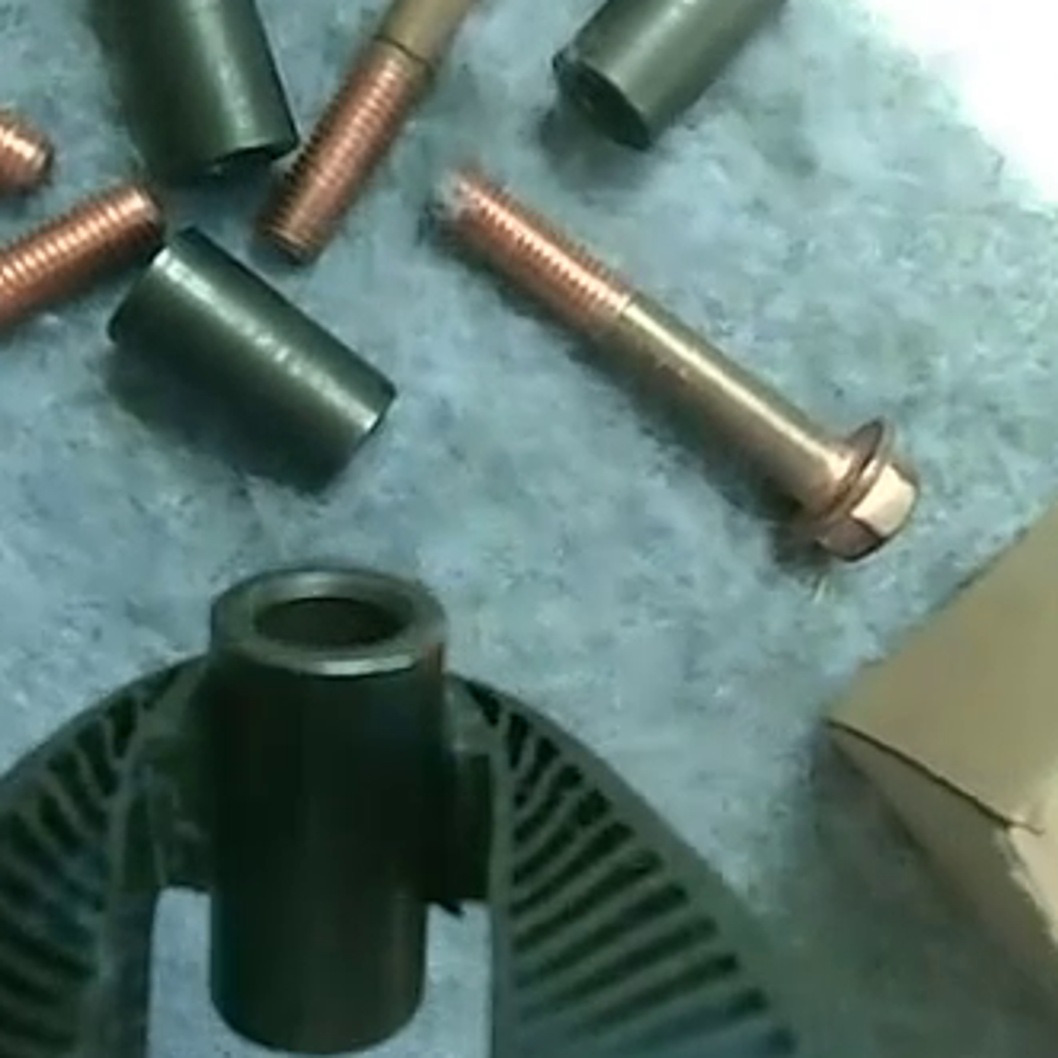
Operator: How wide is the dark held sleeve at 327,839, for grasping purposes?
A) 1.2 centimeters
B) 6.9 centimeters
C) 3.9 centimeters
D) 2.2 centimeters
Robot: D) 2.2 centimeters
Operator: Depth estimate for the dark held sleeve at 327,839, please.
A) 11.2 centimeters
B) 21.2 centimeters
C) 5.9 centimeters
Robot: A) 11.2 centimeters
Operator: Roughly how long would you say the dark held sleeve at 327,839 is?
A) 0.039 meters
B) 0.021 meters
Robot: A) 0.039 meters
